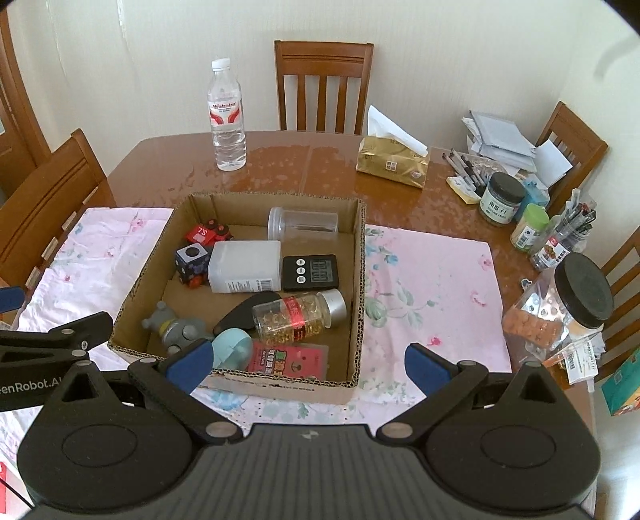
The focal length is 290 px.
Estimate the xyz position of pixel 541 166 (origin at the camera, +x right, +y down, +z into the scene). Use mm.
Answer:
(986, -459, 918)

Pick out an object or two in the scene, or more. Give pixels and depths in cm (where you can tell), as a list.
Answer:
- big black-lidded jar (560, 308)
- cardboard box (360, 280): 30.1 cm
- clear jar (303, 224)
- gold tissue pack (392, 162): 49.6 cm
- blue round toy (232, 346): 28.8 cm
- black timer (310, 272): 37.1 cm

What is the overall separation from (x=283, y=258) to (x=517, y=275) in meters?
0.371

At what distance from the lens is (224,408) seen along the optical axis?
29.2 cm

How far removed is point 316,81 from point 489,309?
43.16 inches

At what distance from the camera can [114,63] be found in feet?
3.103

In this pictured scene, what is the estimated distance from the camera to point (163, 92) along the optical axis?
1.113 m

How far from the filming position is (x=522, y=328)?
313 millimetres

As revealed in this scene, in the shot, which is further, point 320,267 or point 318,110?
point 318,110

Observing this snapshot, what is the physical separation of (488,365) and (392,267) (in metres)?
0.189

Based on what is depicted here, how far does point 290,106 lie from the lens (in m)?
1.133

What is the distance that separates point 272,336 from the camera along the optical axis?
280 millimetres

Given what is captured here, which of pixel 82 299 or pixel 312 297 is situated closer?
pixel 312 297

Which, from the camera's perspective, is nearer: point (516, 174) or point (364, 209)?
point (364, 209)

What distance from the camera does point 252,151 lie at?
59.0 centimetres

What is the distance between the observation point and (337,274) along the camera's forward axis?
0.371 meters

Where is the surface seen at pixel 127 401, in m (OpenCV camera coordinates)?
(-0.060, 0.042, 0.078)

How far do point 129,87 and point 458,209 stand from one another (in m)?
1.558
